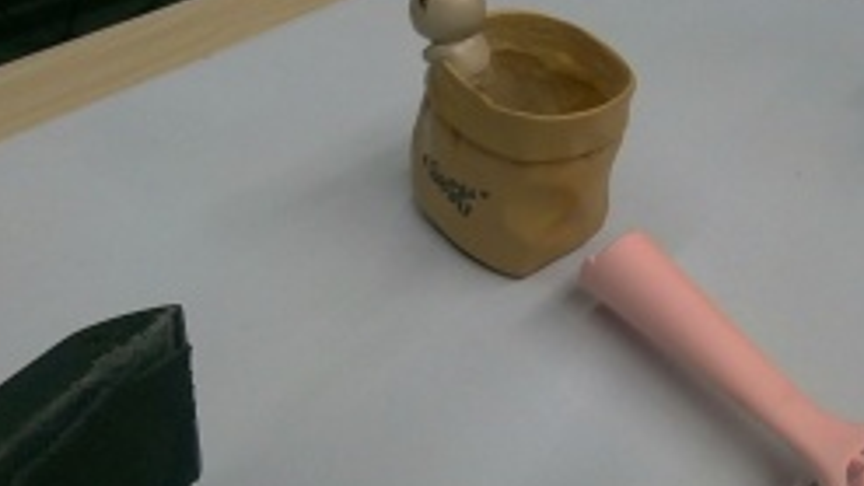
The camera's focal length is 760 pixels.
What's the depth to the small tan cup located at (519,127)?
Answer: approx. 25.7 centimeters
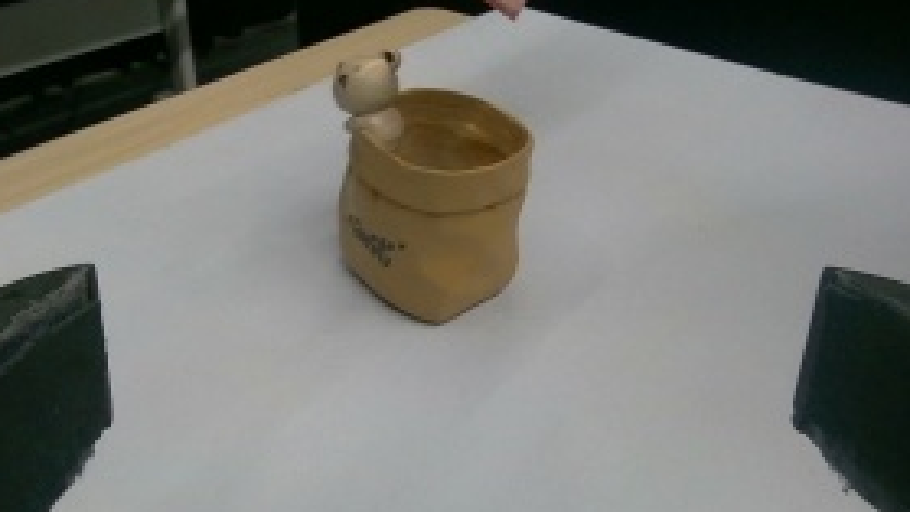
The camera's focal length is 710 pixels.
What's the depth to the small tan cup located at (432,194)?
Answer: approx. 27.1 centimeters
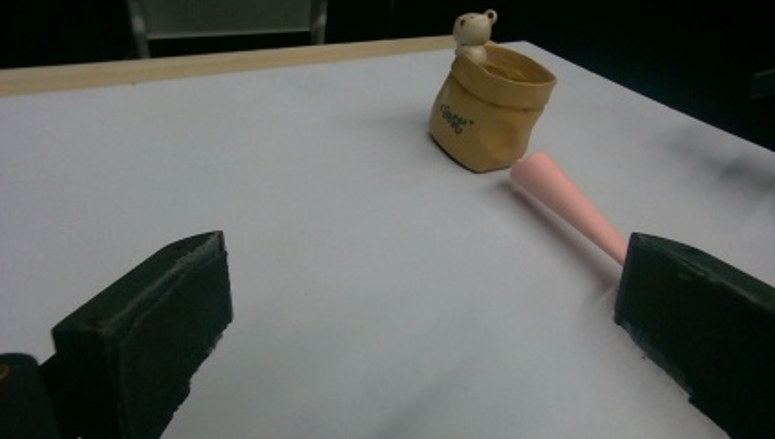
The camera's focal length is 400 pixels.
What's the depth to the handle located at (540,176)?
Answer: approx. 27.8 centimeters
